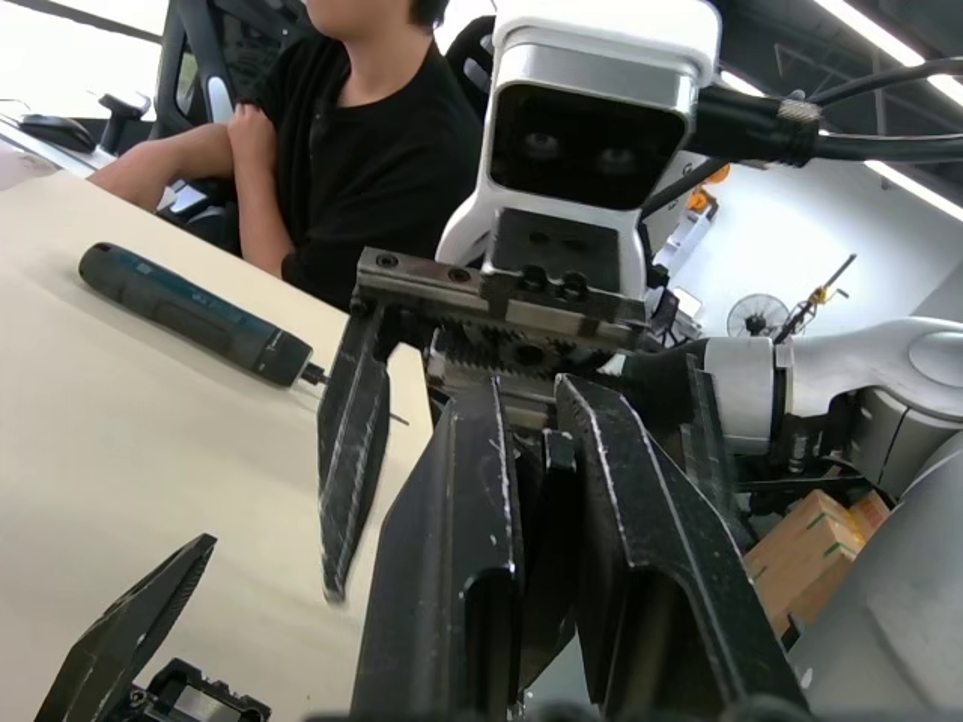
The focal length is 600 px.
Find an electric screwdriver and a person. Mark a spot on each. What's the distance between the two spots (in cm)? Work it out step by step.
Electric screwdriver: at (194, 318), depth ≈ 44.2 cm
Person: at (361, 136), depth ≈ 86.4 cm
Difference across the image ≈ 29.7 cm
Depth difference = 86.4 - 44.2 = 42.2 cm
Distance = √(difference across the image² + depth difference²) = √(29.7² + 42.2²) = 51.6 cm
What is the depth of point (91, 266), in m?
0.424
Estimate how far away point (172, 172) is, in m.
0.865
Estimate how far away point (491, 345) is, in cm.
15.8
